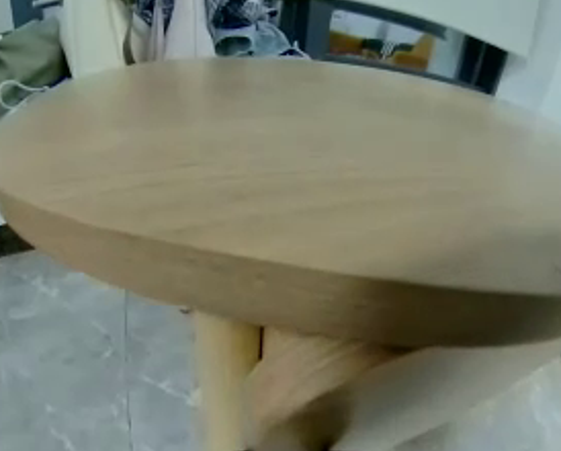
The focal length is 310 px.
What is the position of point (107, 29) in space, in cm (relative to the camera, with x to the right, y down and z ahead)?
(-34.8, -42.4, 56.6)

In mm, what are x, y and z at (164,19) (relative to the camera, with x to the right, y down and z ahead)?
(-235, -446, 598)

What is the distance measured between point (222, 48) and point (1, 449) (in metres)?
0.88

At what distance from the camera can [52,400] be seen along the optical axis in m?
0.39

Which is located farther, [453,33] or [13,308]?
[453,33]

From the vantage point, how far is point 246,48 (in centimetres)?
67.4

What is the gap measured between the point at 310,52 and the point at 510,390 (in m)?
1.05

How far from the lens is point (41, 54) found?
1.857ft

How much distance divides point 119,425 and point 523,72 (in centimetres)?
173.4

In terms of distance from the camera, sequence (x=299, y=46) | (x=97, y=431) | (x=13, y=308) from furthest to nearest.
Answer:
(x=299, y=46) → (x=13, y=308) → (x=97, y=431)

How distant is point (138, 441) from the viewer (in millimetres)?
358

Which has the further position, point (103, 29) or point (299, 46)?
point (299, 46)

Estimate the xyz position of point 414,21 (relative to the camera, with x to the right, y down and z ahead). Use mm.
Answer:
(705, -1116, 1512)

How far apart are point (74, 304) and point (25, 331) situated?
120 millimetres

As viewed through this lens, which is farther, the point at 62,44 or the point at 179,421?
the point at 62,44

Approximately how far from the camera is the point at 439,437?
1.319 ft

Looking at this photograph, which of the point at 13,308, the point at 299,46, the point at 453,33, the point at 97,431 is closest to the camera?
the point at 97,431

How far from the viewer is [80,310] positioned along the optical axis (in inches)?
22.03

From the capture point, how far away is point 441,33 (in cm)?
140.7

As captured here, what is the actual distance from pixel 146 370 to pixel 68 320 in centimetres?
22.5

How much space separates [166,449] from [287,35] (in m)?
1.14

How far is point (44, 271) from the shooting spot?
65.3cm

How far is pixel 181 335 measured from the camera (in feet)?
1.75
